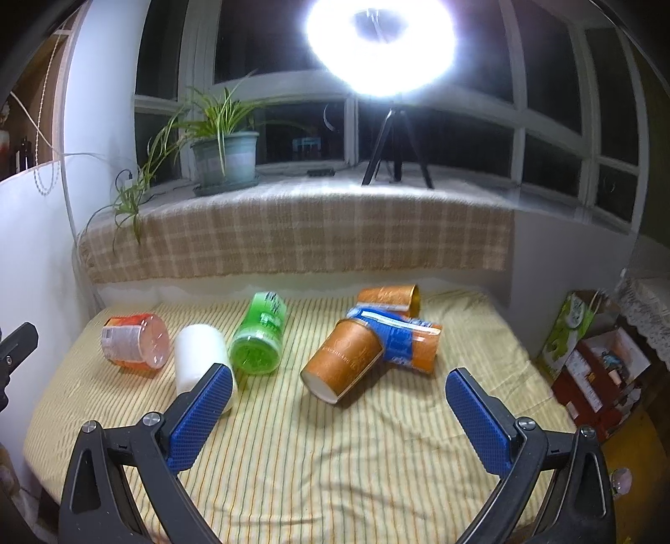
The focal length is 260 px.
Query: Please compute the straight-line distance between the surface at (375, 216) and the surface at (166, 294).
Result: 43.9cm
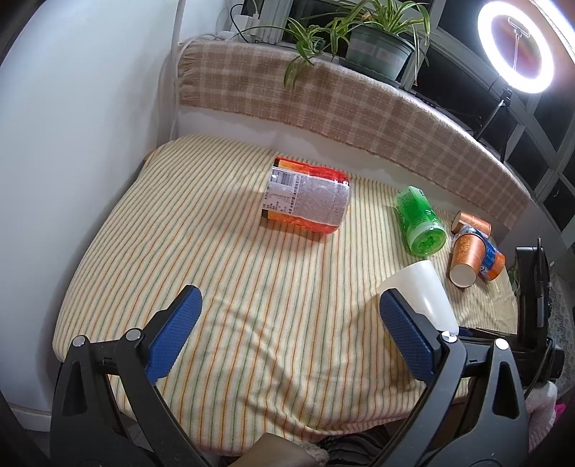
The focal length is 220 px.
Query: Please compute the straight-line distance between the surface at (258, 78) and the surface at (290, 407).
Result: 45.0cm
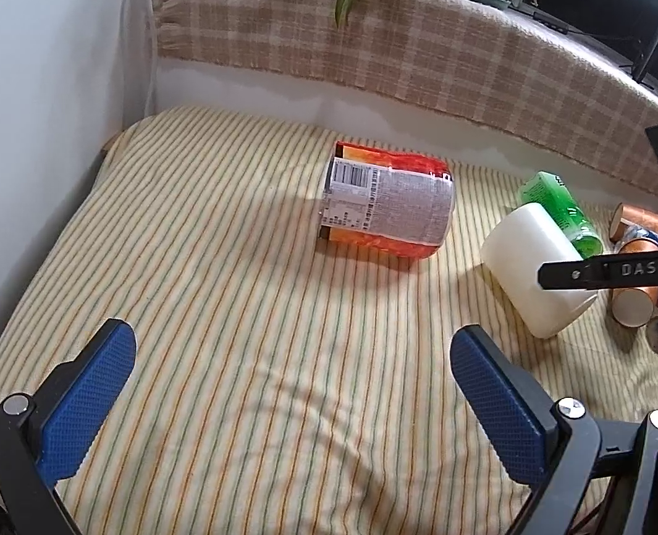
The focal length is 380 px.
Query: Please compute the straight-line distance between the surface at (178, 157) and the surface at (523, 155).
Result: 41.5cm
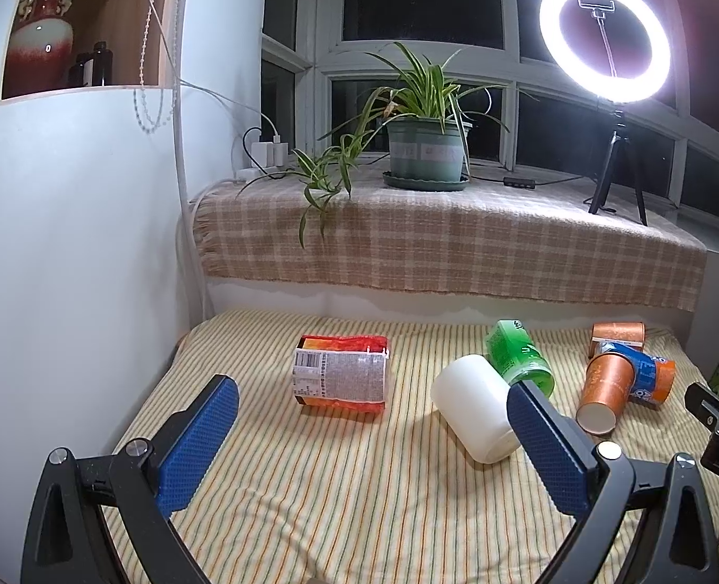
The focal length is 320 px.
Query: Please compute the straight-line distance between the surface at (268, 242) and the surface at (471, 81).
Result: 97.0cm
